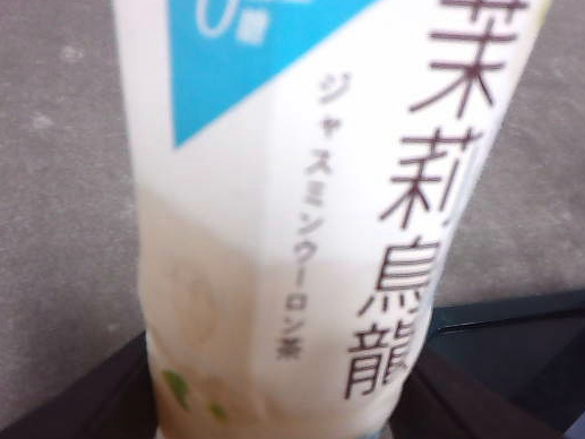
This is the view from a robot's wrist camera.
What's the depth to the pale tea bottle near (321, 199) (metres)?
It's roughly 0.066 metres from the lens.
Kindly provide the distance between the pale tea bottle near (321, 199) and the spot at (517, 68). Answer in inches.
About 1.2 inches, straight-line.
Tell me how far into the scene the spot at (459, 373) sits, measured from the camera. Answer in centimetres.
I'd estimate 9.5 centimetres.
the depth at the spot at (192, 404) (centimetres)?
Estimated at 9.3 centimetres.
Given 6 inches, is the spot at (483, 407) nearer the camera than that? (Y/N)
Y
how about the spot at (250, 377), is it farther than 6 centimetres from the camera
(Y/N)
Y
